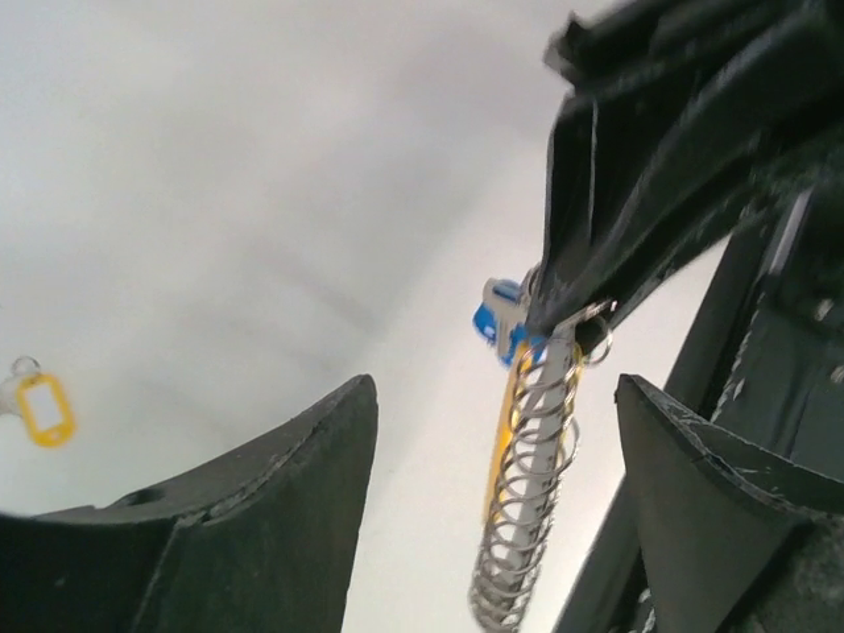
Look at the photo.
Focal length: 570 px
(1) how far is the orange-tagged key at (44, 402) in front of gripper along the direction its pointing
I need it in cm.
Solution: About 10.1cm.
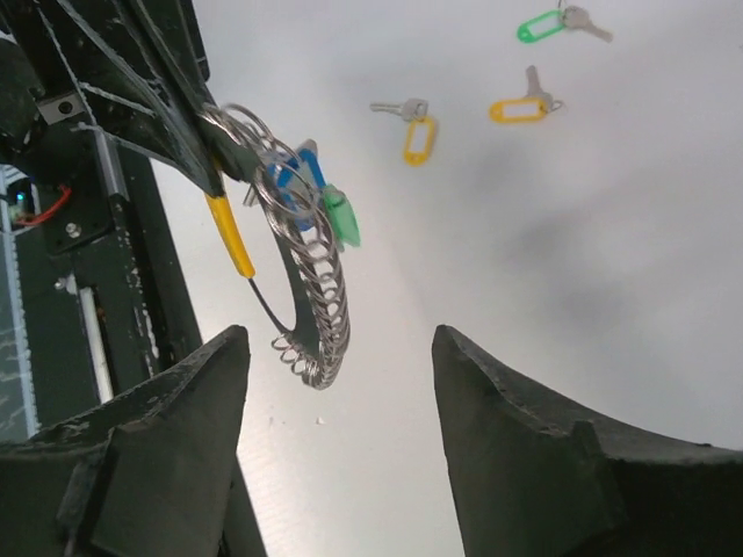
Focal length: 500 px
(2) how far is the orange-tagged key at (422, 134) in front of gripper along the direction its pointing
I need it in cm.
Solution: About 30.5cm.
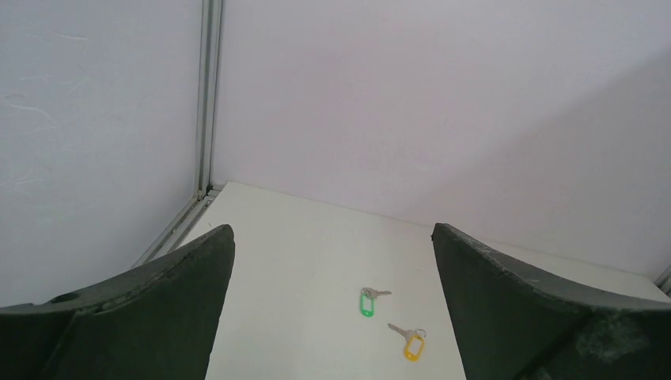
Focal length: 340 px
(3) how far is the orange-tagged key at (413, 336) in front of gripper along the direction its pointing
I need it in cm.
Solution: About 8.2cm.
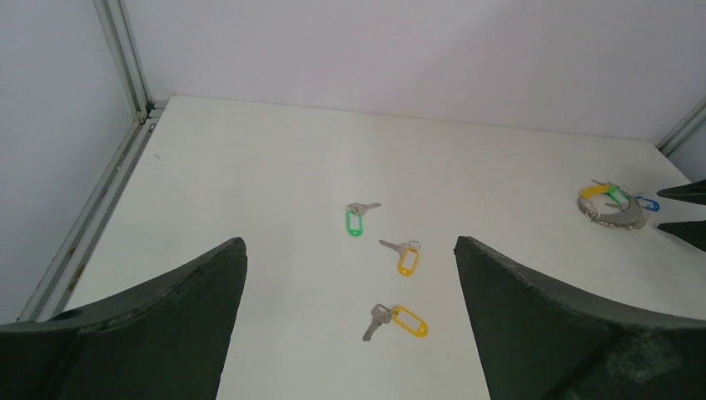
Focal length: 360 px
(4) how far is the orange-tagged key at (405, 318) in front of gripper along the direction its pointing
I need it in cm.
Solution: About 9.2cm.
